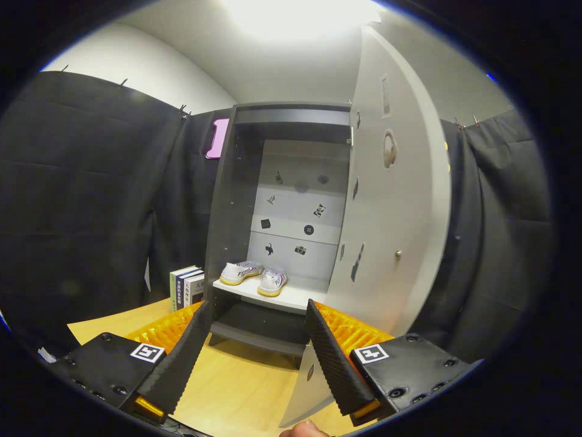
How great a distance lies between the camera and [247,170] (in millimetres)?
680

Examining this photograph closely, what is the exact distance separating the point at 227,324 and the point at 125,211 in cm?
88.5

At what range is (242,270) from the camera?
22.53 inches

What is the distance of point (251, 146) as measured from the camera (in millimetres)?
674

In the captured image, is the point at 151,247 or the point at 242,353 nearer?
the point at 242,353

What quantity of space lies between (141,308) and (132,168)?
2.841ft

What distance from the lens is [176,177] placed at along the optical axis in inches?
40.80

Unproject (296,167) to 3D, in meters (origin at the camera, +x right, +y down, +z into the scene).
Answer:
(0.024, -0.231, 0.770)

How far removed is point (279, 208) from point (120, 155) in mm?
946

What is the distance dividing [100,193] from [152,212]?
0.38m

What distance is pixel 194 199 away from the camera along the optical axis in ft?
3.42

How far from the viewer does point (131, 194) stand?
33.36 inches

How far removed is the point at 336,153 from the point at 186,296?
85.5 cm

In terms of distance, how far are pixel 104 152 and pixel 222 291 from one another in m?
1.02

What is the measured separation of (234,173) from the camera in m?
0.59

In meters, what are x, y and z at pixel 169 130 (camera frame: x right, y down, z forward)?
(-0.781, -0.691, 1.023)

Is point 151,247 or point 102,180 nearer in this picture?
point 102,180

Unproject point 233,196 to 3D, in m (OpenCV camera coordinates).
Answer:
(-0.179, -0.081, 0.598)

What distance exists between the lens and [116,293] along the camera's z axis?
2.372ft

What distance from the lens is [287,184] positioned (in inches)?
30.36

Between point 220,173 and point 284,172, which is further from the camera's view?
point 284,172
